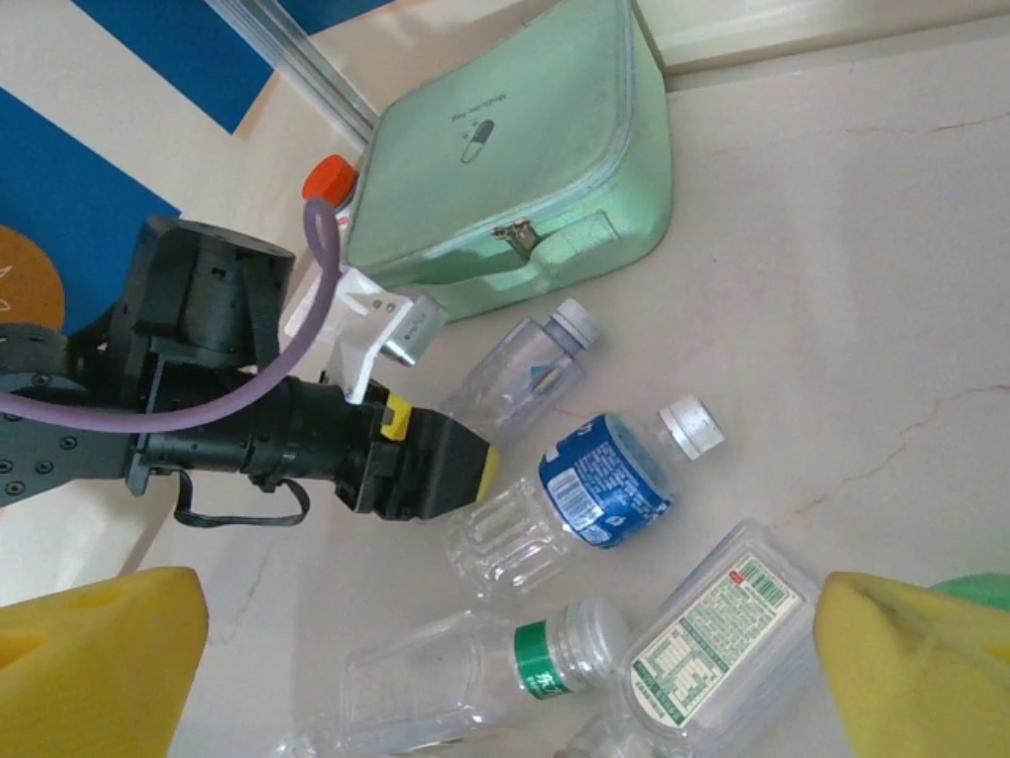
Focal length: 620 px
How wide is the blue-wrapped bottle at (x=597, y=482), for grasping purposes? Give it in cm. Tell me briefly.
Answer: The blue-wrapped bottle at (x=597, y=482): about 5.9 centimeters.
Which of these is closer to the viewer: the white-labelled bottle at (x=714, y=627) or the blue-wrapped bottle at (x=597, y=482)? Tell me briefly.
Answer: the white-labelled bottle
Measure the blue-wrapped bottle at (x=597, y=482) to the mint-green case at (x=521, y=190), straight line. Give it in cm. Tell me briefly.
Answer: Looks like 20.6 centimeters.
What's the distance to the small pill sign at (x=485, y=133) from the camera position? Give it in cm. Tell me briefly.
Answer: I'd estimate 47.6 centimeters.
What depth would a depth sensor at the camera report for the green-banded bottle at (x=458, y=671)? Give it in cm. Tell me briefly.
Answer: Approximately 31.3 centimeters.
